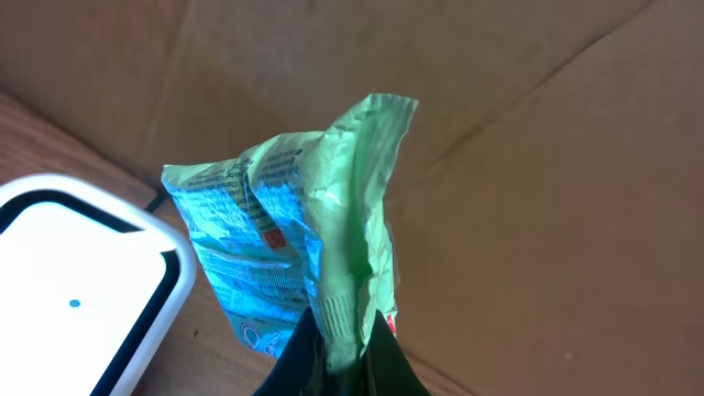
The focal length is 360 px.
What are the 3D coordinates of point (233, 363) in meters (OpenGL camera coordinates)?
(-0.078, -0.113, -0.239)

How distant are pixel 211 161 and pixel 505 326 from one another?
0.799 feet

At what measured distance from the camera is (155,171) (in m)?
0.26

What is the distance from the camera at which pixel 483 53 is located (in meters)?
0.15

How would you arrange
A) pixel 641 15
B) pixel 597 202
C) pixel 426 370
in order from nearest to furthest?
pixel 641 15
pixel 597 202
pixel 426 370

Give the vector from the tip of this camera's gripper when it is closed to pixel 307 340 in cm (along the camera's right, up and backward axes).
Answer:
(-0.8, 0.5, 2.2)

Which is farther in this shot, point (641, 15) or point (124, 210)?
point (124, 210)

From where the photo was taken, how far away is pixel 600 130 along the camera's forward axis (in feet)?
0.51

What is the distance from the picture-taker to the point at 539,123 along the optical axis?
0.16 m

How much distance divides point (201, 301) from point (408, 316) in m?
0.16

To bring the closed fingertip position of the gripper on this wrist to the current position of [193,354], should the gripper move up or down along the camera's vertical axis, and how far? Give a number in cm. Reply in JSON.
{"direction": "down", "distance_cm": 6.7}

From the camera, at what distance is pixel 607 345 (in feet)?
0.81

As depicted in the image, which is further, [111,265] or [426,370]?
[426,370]

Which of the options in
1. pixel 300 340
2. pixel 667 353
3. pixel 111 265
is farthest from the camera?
pixel 667 353

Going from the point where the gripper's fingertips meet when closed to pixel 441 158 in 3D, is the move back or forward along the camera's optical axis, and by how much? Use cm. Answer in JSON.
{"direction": "forward", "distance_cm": 9.4}

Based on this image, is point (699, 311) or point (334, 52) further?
point (699, 311)

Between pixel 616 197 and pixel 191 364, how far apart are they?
26.0 centimetres

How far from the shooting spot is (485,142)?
175 mm

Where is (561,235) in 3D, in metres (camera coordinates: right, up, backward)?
(0.119, -0.022, -0.199)

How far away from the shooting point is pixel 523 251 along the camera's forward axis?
0.21 meters

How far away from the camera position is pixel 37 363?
137mm

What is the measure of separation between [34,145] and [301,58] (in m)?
0.20

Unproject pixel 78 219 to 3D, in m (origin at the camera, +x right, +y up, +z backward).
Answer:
(-0.118, -0.010, -0.154)

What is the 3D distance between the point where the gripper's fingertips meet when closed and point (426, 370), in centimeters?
27.8

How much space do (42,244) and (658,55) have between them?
0.835 ft

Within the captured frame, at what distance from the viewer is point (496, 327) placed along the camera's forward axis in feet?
0.89
